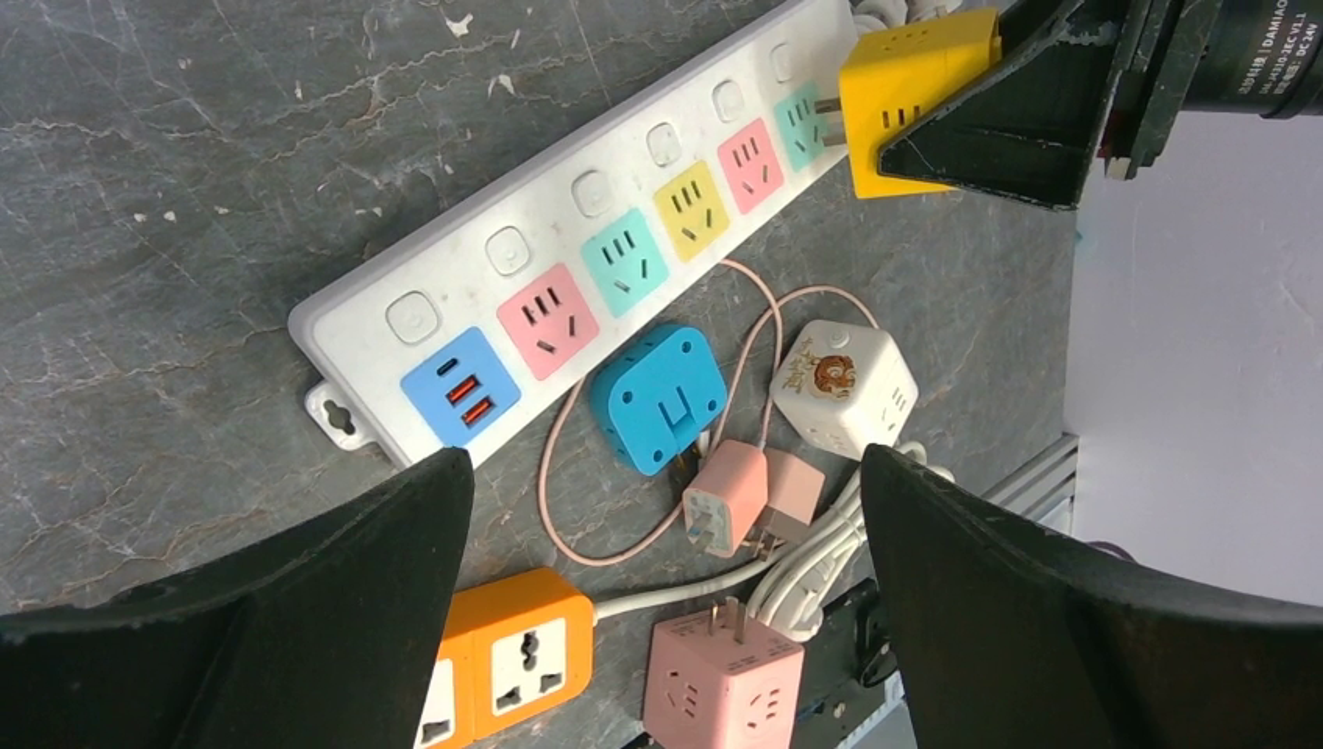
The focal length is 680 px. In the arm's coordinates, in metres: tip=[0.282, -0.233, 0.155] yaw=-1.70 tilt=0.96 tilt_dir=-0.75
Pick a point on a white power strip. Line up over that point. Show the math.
White power strip: pixel (453, 336)
Going straight down, the gripper lands at: (455, 391)
Offset right in the picture ≈ 0.000 m
Offset up in the picture ≈ 0.019 m
Picture right, in the arm's axes = (cos(yaw), sin(yaw)) = (cos(-1.70), sin(-1.70)) = (-0.129, -0.992)
Picture up, in the arm's axes = (-sin(yaw), cos(yaw)) = (0.992, -0.129)
Move = offset right * picture right + offset up * picture up = 0.000 * (-0.129, -0.992) + 0.019 * (0.992, -0.129) = (0.019, -0.002) m
Target = tip + move = (0.282, -0.233) + (0.019, -0.002) = (0.301, -0.235) m
Distance to move = sqrt(0.019^2 + (-0.002)^2) = 0.019 m
Lined up before the move (within 0.02 m)? 0.019 < 0.02, so yes
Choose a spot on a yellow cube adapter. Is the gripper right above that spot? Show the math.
Yellow cube adapter: pixel (911, 63)
Going straight down, the gripper lands at: (455, 391)
Offset right in the picture ≈ 0.164 m
Offset up in the picture ≈ 0.122 m
Picture right, in the arm's axes = (cos(yaw), sin(yaw)) = (cos(-1.70), sin(-1.70)) = (-0.129, -0.992)
Picture up, in the arm's axes = (-sin(yaw), cos(yaw)) = (0.992, -0.129)
Move = offset right * picture right + offset up * picture up = 0.164 * (-0.129, -0.992) + 0.122 * (0.992, -0.129) = (0.100, -0.178) m
Target = tip + move = (0.282, -0.233) + (0.100, -0.178) = (0.382, -0.411) m
Distance to move = sqrt(0.100^2 + (-0.178)^2) = 0.204 m
Lined up (within 0.02 m)? 0.204 >= 0.02, so no
